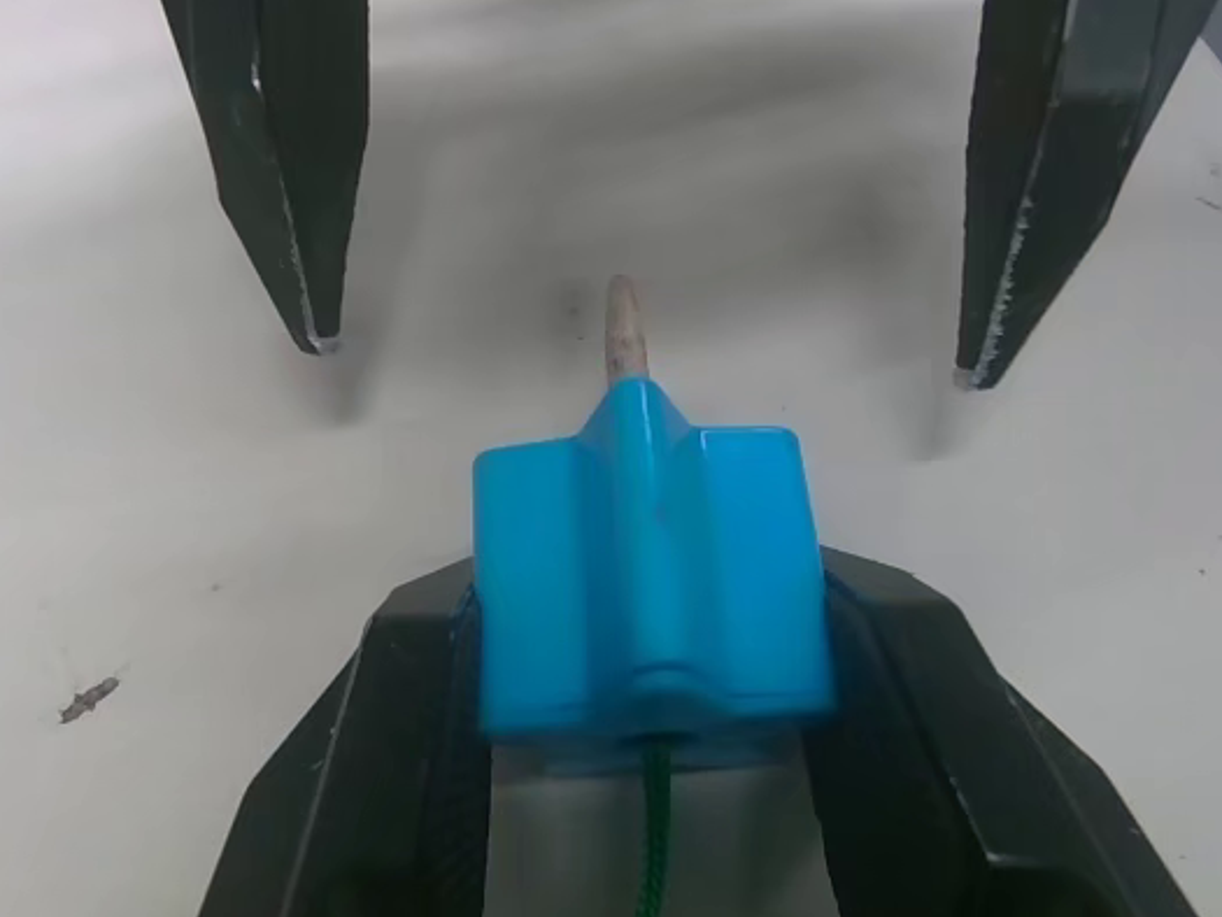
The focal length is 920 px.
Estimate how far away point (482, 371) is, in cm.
12.2
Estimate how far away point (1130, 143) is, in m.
0.082
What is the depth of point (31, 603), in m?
0.113
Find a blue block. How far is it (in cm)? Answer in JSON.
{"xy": [648, 566], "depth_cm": 7.4}
